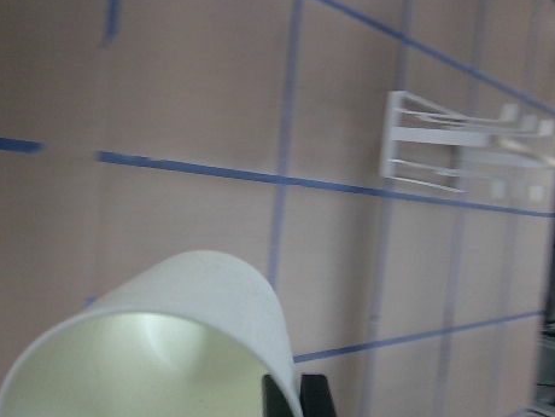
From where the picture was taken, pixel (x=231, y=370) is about 8.3in away.
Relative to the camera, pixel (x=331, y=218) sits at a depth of 22.9in.
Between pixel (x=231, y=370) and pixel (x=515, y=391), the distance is 28.4in.
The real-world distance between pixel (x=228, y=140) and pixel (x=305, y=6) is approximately 5.9in.
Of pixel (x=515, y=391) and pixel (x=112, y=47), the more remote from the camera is pixel (x=515, y=391).
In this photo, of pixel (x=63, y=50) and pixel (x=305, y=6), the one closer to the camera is pixel (x=63, y=50).
